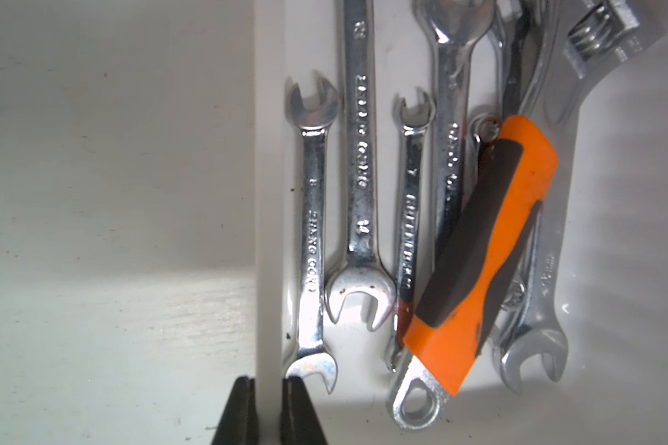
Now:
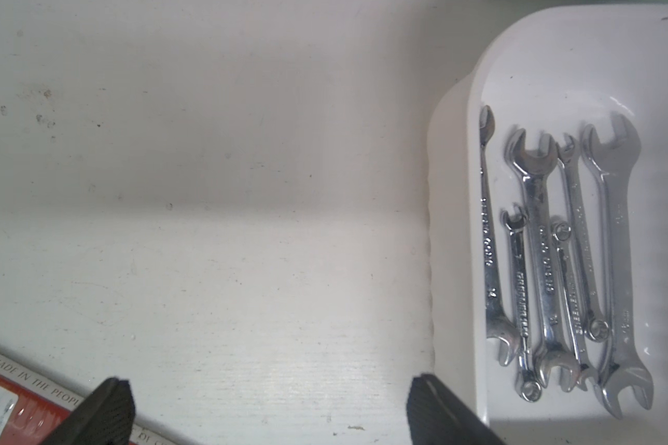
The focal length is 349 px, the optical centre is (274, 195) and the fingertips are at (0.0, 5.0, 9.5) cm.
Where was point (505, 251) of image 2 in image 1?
[392, 162]
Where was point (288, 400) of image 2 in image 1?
[116, 405]
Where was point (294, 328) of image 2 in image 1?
[109, 309]
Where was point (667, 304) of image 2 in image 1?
[606, 244]
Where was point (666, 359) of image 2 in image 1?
[589, 319]
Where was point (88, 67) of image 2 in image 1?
out of view
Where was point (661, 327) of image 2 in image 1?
[590, 277]
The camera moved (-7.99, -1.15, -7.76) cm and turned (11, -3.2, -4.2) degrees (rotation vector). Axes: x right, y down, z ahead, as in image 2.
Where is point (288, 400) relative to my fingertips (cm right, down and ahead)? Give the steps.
Same point in image 1: (116, 405)
Lens distortion: small
Without the rotation = (116, 405) rotated by (-11, 3.2, 4.2) degrees = (99, 488)
Parallax in x = 99 − 288 = -189 px
Pixels from centre = 99 − 274 = -175 px
Depth = (focal length × move right − pixels from centre × move ahead) ÷ parallax = (349 × (-7.99) − (-175) × (-7.76)) ÷ (-189) = (-2788.51 − 1358) ÷ (-189) = -4146.51 ÷ (-189) = 21.9 cm
Right of the camera ≈ 0.8 cm
Down from the camera ≈ 12.0 cm
Offset = (right, down, depth) − fingertips = (0.8, 12.0, 21.9) − (0.0, 5.0, 9.5) = (0.8, 7.0, 12.4) cm
Between the fingers? no
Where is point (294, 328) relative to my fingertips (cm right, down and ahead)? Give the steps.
Same point in image 1: (109, 309)
Lens distortion: small
Without the rotation = (109, 309) rotated by (-11, 3.2, 4.2) degrees = (109, 372)
Parallax in x = 109 − 294 = -185 px
Pixels from centre = 109 − 274 = -165 px
Depth = (focal length × move right − pixels from centre × move ahead) ÷ parallax = (349 × (-7.99) − (-165) × (-7.76)) ÷ (-185) = (-2788.51 − 1280.4) ÷ (-185) = -4068.91 ÷ (-185) = 22.0 cm
Right of the camera ≈ 1.2 cm
Down from the camera ≈ 7.9 cm
Offset = (right, down, depth) − fingertips = (1.2, 7.9, 22.0) − (0.0, 5.0, 9.5) = (1.2, 2.9, 12.5) cm
Between the fingers? no
